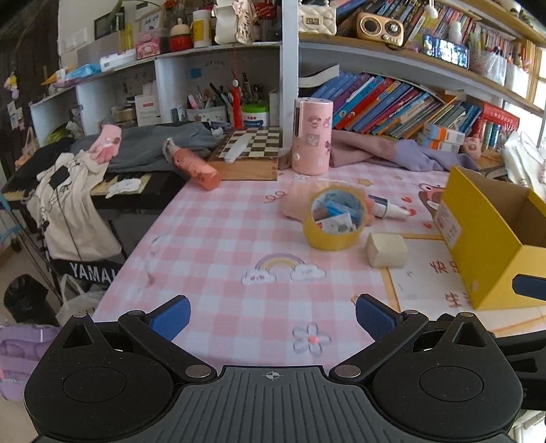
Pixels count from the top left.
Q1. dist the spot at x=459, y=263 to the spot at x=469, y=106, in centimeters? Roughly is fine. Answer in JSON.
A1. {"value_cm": 67}

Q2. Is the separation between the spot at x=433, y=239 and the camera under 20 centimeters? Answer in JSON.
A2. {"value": false}

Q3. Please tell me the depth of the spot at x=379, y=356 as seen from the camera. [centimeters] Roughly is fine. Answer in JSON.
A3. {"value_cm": 6}

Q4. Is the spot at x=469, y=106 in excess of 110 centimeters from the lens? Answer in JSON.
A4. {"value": false}

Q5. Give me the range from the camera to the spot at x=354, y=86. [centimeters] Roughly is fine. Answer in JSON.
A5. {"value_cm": 62}

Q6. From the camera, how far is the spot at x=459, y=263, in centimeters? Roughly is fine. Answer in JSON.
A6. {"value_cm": 31}

